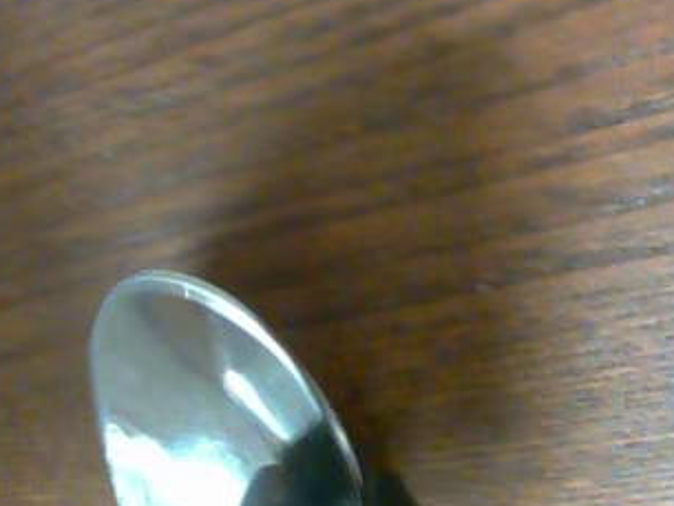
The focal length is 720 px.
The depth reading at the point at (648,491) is 89 mm.
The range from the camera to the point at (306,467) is 93 mm.
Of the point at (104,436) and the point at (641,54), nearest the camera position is the point at (641,54).
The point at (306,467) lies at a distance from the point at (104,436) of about 35 mm.
